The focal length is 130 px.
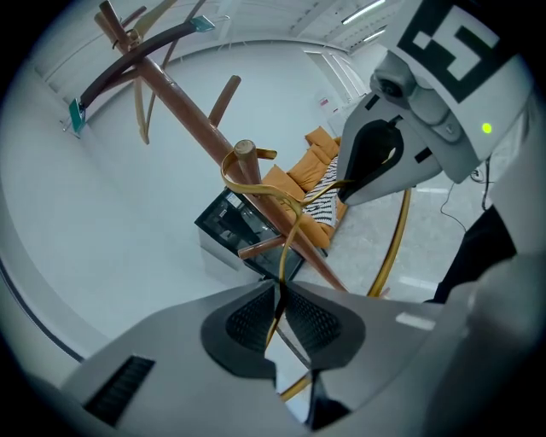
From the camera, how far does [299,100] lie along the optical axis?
1616 millimetres

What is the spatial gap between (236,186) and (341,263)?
1216 millimetres

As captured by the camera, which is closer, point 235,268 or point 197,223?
point 197,223

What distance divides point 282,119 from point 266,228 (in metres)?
1.469

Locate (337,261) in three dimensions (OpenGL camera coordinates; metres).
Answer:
(0.574, -0.402, -1.083)

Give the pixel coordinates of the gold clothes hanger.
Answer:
[397,232]

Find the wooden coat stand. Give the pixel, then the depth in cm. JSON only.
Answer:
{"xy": [188, 119], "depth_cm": 12.3}

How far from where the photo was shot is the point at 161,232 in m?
0.920

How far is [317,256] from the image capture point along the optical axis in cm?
26.7

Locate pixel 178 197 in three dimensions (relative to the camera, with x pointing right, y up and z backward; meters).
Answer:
(-0.866, 0.184, -0.995)

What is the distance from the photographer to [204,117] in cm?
13.2

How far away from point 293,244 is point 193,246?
1.157 meters

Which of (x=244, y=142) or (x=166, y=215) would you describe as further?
(x=166, y=215)

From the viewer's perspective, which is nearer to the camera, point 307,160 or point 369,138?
point 369,138

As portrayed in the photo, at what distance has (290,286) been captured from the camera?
0.338 feet

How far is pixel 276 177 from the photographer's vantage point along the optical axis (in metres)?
1.355

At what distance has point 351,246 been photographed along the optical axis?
108.9 cm

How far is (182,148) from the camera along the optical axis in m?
0.969

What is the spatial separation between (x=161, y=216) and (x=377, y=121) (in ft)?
4.523
